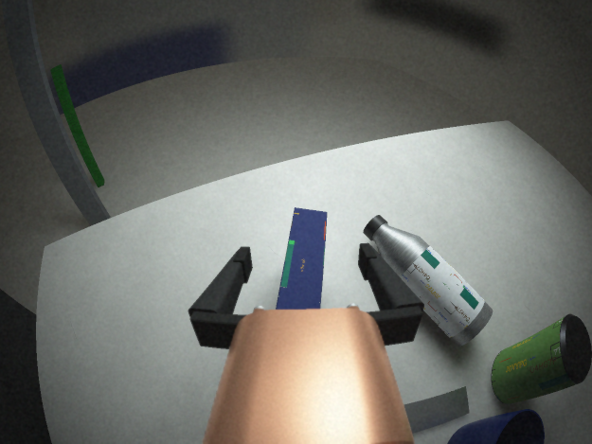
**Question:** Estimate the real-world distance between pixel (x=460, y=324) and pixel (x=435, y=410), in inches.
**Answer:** 3.6

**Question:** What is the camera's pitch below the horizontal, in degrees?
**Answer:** 49

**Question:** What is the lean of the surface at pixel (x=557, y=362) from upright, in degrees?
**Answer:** 0

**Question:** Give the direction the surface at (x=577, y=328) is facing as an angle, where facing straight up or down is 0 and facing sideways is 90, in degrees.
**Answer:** 0

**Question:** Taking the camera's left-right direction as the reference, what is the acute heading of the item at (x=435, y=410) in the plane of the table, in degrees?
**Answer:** 0

